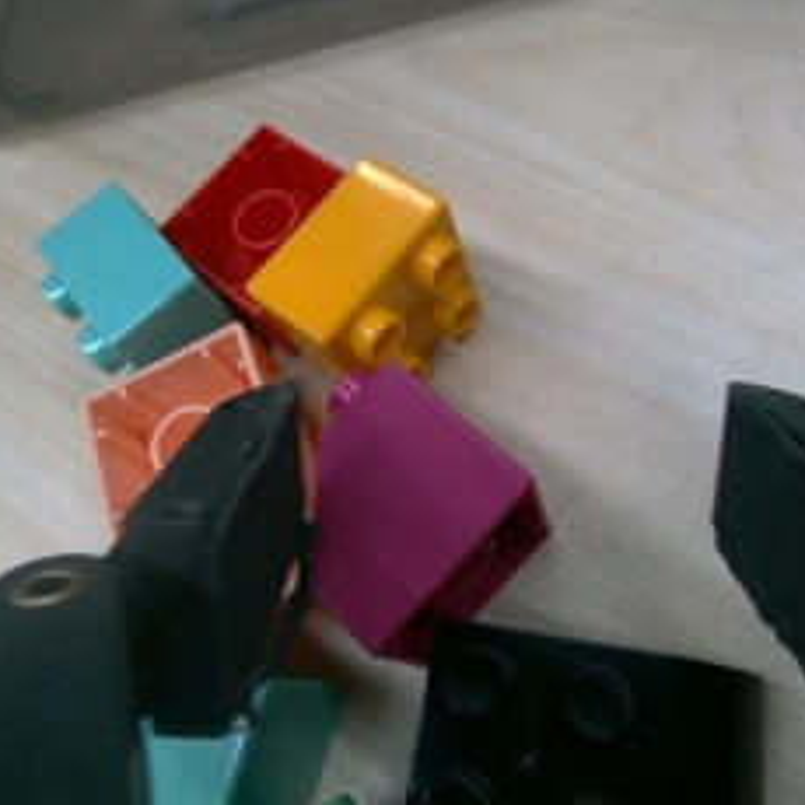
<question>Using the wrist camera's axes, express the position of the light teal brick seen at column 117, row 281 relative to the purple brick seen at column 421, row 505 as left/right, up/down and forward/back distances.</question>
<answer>5.4cm to the left, then 3.3cm up, then 3.7cm forward</answer>
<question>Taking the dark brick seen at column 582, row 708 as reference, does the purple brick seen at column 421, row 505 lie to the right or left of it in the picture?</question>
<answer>left</answer>
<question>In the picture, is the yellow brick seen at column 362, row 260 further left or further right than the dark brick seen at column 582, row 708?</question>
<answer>left</answer>
